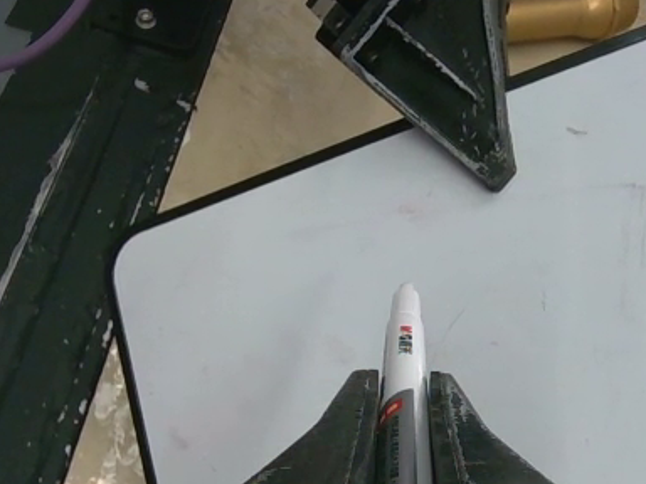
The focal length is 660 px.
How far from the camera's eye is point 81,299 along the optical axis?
0.399m

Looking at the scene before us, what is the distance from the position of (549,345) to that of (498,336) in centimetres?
2.0

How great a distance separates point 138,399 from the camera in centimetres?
30.9

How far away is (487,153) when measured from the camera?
0.253m

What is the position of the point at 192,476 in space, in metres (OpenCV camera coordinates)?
(-0.057, 0.103, 0.292)

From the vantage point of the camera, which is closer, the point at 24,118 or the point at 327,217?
the point at 327,217

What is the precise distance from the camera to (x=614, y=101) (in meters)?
0.246

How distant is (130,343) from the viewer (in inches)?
12.43

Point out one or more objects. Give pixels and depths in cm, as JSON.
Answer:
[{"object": "marker", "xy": [406, 347], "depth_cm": 14.6}, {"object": "board", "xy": [618, 315], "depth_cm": 23.2}]

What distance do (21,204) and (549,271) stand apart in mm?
315

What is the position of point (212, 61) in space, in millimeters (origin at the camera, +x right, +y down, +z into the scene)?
(-76, -127, 499)

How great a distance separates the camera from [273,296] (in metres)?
0.291

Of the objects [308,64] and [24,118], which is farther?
[308,64]

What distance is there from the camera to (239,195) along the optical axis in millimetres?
307

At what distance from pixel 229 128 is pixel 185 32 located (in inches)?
3.09

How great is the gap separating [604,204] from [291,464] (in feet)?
0.630

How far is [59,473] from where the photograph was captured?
0.354 m

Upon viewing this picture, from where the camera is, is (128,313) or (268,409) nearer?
(268,409)
